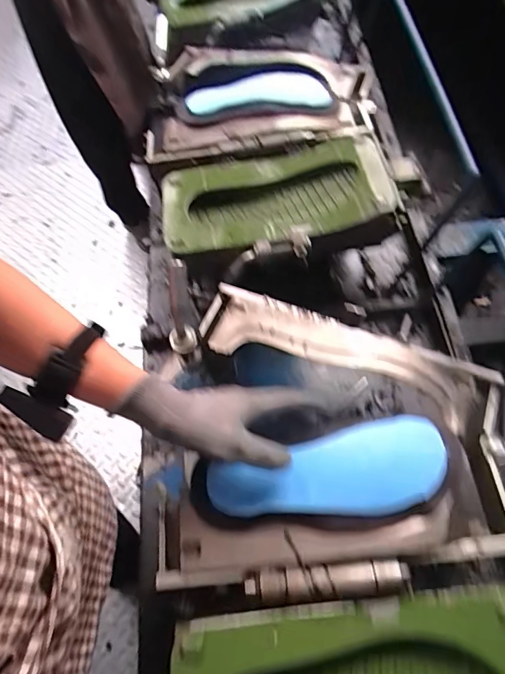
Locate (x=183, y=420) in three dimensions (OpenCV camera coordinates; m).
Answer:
(-0.065, 0.078, 0.426)

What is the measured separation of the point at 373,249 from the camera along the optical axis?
2.628 ft

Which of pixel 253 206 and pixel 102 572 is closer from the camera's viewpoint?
pixel 102 572

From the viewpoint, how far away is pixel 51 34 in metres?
1.182

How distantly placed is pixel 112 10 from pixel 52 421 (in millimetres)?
1176

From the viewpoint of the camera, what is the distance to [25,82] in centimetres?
224.8

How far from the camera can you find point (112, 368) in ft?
1.392

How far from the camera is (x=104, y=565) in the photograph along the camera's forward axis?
0.635m

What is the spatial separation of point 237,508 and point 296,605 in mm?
106

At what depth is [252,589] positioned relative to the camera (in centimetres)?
44.0

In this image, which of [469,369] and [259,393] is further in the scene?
[469,369]

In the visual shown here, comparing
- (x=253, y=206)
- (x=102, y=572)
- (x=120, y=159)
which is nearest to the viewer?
(x=102, y=572)

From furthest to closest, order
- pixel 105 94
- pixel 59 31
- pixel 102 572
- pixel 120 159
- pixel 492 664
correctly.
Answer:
pixel 120 159, pixel 105 94, pixel 59 31, pixel 102 572, pixel 492 664

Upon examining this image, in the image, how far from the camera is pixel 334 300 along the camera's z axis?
0.796 m

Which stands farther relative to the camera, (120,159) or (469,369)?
(120,159)

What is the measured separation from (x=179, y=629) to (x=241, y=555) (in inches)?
3.44

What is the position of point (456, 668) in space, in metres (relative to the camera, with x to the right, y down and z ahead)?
(0.187, 0.303, 0.415)

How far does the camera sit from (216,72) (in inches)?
32.90

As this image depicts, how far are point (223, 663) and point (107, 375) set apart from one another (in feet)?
0.925

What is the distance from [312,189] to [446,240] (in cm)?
33.6

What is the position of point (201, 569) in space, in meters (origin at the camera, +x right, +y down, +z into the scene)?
(-0.052, 0.236, 0.461)

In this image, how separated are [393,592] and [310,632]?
3.49 inches

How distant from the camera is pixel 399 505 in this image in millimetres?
447
